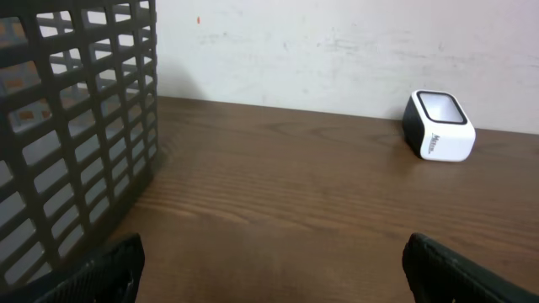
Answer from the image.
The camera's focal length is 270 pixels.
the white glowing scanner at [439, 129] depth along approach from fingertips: 34.0 cm.
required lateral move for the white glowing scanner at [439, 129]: Right.
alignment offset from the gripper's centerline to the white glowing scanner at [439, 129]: 27.1 cm to the right / 8.8 cm down.
